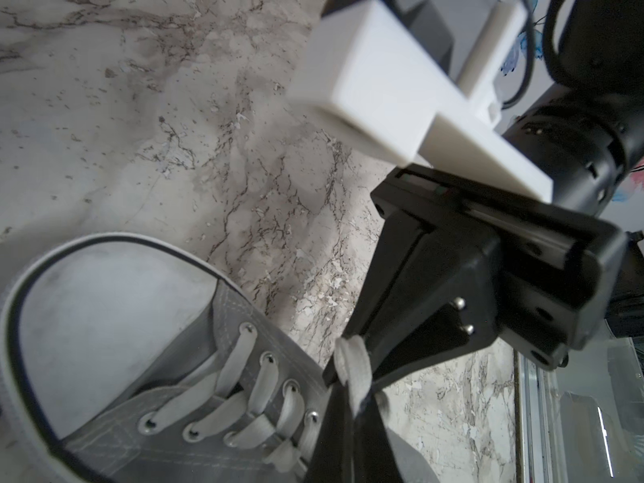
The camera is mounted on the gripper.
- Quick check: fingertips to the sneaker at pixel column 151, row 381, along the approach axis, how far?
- 0.7cm forward.
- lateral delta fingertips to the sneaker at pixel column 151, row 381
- It's 7.5cm to the left.
